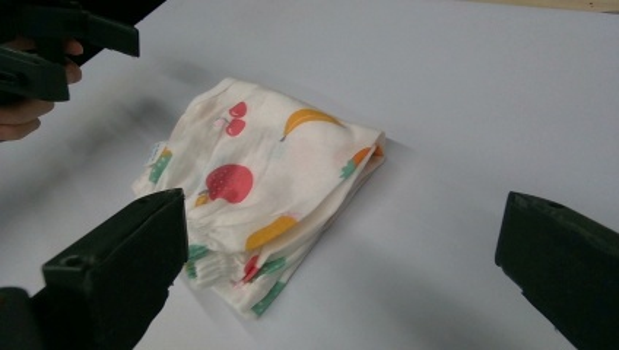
(1) Which is nearest the camera out of pixel x=292, y=315 and pixel x=457, y=70?
Solution: pixel x=292, y=315
(2) Need depth of the cloth at x=266, y=181 from the camera.
Solution: 0.207 meters
(3) What's the depth of pixel x=21, y=91 in this frame?
Solution: 0.191 meters
